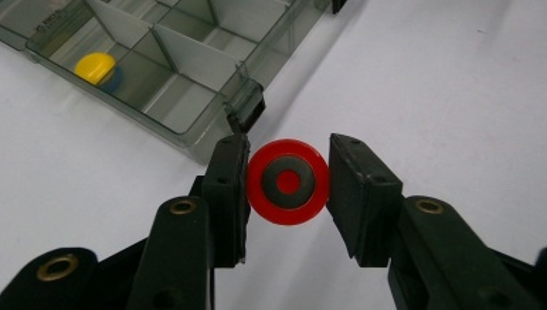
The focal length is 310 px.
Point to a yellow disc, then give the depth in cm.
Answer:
(95,65), 20.4 cm

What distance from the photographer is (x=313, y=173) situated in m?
0.09

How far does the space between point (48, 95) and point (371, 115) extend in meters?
0.23

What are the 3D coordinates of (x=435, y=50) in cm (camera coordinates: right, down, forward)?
(10.7, -6.9, 20.5)

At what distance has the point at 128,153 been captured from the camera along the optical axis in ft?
0.63

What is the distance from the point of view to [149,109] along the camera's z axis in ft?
0.67

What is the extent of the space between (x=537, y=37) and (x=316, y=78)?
14.5 cm

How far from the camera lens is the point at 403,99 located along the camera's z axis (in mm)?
191

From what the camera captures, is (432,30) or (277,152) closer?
(277,152)

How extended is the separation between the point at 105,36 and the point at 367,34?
0.647ft

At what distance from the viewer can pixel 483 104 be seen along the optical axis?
0.607 ft

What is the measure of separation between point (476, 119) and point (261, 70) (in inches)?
5.08

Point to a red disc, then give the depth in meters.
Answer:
(288, 183), 0.093 meters

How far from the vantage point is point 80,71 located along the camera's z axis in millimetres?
203

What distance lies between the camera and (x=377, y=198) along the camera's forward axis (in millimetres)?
75

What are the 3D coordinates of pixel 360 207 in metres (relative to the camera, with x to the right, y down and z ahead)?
(0.022, 0.013, 0.077)

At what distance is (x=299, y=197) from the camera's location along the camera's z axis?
0.09 m

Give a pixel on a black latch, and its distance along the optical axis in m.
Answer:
(245, 111), 0.167 m

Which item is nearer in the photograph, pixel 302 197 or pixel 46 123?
pixel 302 197

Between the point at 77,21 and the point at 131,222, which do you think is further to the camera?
the point at 77,21
